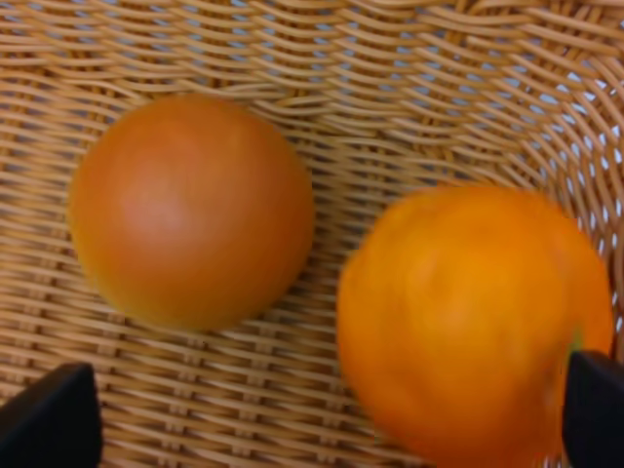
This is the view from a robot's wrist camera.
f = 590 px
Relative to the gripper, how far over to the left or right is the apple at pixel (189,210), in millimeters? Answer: Left 36mm.
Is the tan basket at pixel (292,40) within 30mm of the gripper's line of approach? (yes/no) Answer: No.
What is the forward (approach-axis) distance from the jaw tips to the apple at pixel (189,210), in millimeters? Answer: 45mm.
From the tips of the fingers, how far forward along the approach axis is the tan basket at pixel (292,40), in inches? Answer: 4.0in.
